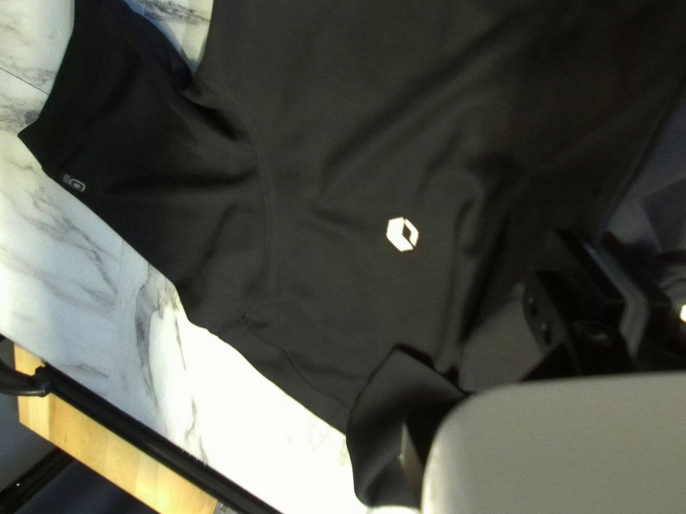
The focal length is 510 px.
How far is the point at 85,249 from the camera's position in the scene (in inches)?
17.98

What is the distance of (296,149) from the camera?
12.95 inches

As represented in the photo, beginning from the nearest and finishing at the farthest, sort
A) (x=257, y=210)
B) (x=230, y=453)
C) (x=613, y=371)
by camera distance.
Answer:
(x=613, y=371)
(x=257, y=210)
(x=230, y=453)

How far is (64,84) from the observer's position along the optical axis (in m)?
0.37

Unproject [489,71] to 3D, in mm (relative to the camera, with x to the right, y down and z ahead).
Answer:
(76, -96, 264)

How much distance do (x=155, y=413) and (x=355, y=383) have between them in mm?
249

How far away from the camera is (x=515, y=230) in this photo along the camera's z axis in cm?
29.4

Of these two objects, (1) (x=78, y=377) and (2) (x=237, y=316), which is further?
(1) (x=78, y=377)

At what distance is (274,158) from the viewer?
1.109 ft

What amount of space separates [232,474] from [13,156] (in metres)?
0.35

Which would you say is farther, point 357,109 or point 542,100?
point 357,109

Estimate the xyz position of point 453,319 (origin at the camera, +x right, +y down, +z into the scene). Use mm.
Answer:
(73, 41, 335)

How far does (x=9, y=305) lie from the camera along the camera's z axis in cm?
54.3

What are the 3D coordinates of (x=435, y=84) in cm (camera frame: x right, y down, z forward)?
(5.0, -9.4, 27.8)

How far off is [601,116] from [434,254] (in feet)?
0.40

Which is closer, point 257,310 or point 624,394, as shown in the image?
point 624,394

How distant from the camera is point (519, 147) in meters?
0.27

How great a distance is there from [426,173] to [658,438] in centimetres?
24.7

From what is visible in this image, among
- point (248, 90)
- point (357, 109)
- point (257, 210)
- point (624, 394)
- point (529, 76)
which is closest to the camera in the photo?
point (624, 394)

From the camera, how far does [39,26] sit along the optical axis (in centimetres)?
37.1

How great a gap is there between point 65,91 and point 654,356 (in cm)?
39.9

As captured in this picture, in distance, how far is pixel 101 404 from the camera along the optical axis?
0.55 m

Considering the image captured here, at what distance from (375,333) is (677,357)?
10.59 inches
